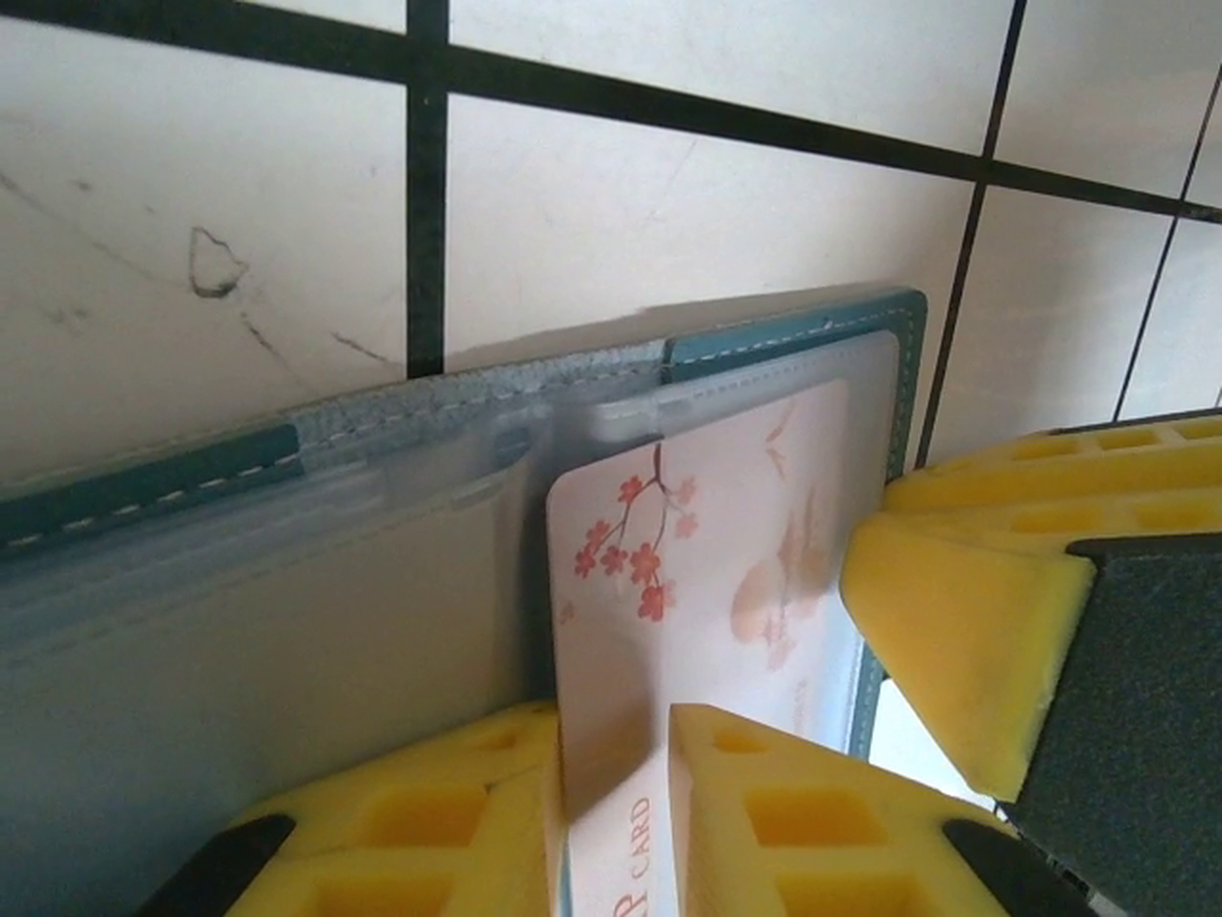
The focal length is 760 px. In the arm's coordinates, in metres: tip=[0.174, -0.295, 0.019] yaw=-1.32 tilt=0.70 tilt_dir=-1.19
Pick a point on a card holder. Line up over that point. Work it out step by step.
Card holder: at (783, 342)
Where the gripper would land: (618, 738)
Error right in the picture ≈ 0.033 m
Error up in the picture ≈ 0.044 m
Picture right, in the arm's axes = (cos(yaw), sin(yaw)) = (cos(-1.32), sin(-1.32)) = (0.248, -0.969)
Picture up, in the arm's axes = (-sin(yaw), cos(yaw)) = (0.969, 0.248)
Move = error right · picture right + error up · picture up = 0.033 · (0.248, -0.969) + 0.044 · (0.969, 0.248) = (0.051, -0.021) m
Goal = tip + move = (0.174, -0.295) + (0.051, -0.021) = (0.225, -0.316) m
Distance to move = √(0.051² + (-0.021)²) = 0.055 m
Lined up before the move (within 0.02 m)? 0.055 ≥ 0.02, so no
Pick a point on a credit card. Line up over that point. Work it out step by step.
Credit card: at (709, 537)
Where the gripper would land: (618, 738)
Error right in the picture ≈ 0.017 m
Error up in the picture ≈ 0.022 m
Picture right, in the arm's axes = (cos(yaw), sin(yaw)) = (cos(-1.32), sin(-1.32)) = (0.248, -0.969)
Picture up, in the arm's axes = (-sin(yaw), cos(yaw)) = (0.969, 0.248)
Move = error right · picture right + error up · picture up = 0.017 · (0.248, -0.969) + 0.022 · (0.969, 0.248) = (0.026, -0.011) m
Goal = tip + move = (0.174, -0.295) + (0.026, -0.011) = (0.200, -0.306) m
Distance to move = √(0.026² + (-0.011)²) = 0.028 m
Lined up before the move (within 0.02 m)? 0.028 ≥ 0.02, so no
